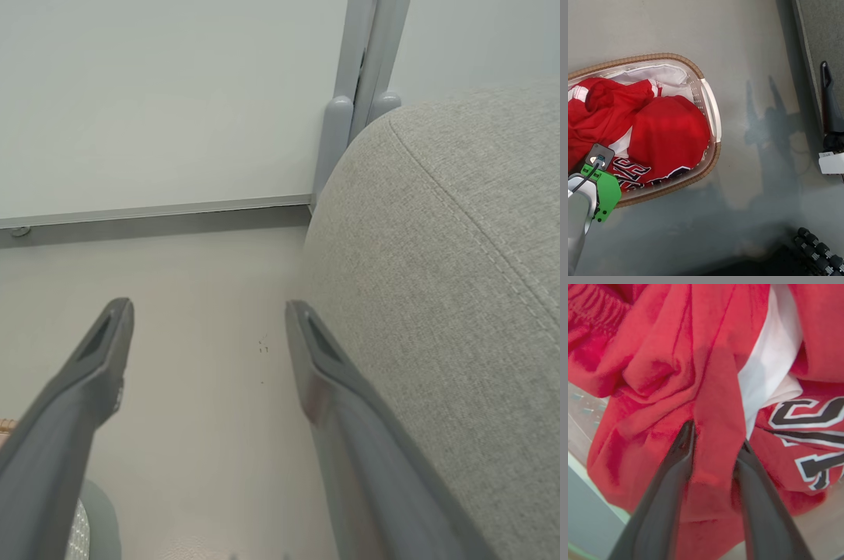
1. Of the point at (432, 376) and the white wall panel at (47, 102), is the latter farther from the camera? Write 1 for yes and 0 for no.
1
2. what is distance of the point at (52, 253) to the camera
Answer in millimeters. No need to be exact. Number only.
628
3. Next: the point at (172, 295) or the point at (104, 65), which is closer to the camera?
point at (104, 65)
4. Tell me the distance from the viewpoint to the point at (516, 89). Answer in millimeters. No need to be exact. Number only.
301
5. Quick one: depth of the point at (395, 199), in millimeters? No need to be exact. Number only.
268
6. what is distance of the point at (259, 236) to the camera
Answer in millimeters. No need to be exact. Number only.
696
